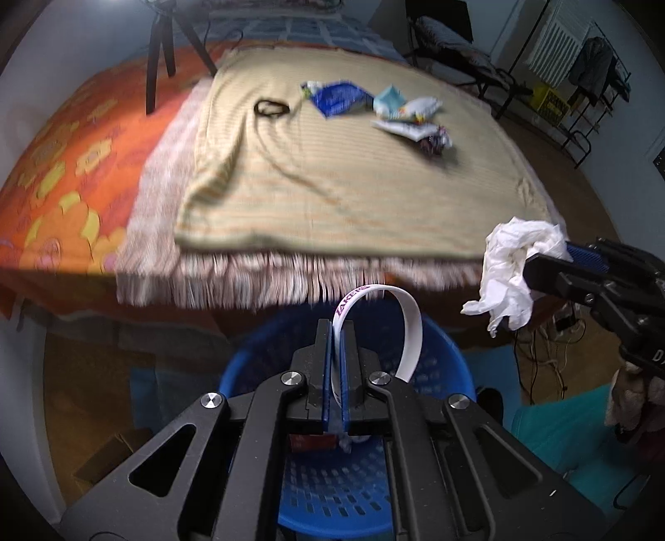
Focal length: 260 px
1. Estimate, in the real 3D scene, the distance from the surface at (x=189, y=187) to the surface at (x=489, y=352). Answer in a sentence.
The surface at (x=489, y=352) lies at a distance from the surface at (x=189, y=187) of about 658 mm.
2. Give me the depth of the surface at (x=405, y=437). Answer in a sentence.
From where the picture was taken, the surface at (x=405, y=437) is about 53 mm away.
3. For this image, is the surface at (x=189, y=187) less than 100 mm away from the camera?
no
4. Estimate the camera's range to the surface at (x=163, y=90). Answer in a sentence.
In camera coordinates, the surface at (x=163, y=90) has a depth of 283 mm.
5. Which has the larger distance to the camera, the surface at (x=489, y=352) or the surface at (x=520, y=136)? Answer in a sentence.
In this photo, of the surface at (x=489, y=352) and the surface at (x=520, y=136), the more distant one is the surface at (x=520, y=136).
6. How far is the surface at (x=518, y=395) from me, looking through this camera? Answer in a sentence.
The distance from the camera to the surface at (x=518, y=395) is 469 mm.
7. Could you work out the distance between the surface at (x=518, y=395) and the surface at (x=163, y=90)? Answer in a sentence.
distance from the surface at (x=518, y=395) to the surface at (x=163, y=90) is roughly 1011 mm
